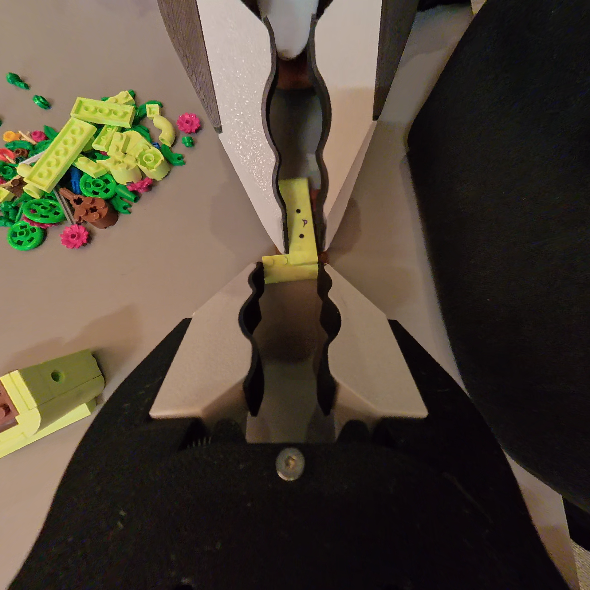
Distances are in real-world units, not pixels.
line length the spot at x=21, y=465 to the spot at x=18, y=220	13.6 cm
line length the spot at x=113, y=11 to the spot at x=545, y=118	29.1 cm
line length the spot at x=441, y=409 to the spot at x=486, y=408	9.9 cm
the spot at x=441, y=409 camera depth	6.4 cm
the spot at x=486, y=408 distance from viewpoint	13.3 cm
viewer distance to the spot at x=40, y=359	13.7 cm
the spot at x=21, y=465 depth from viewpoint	12.7 cm
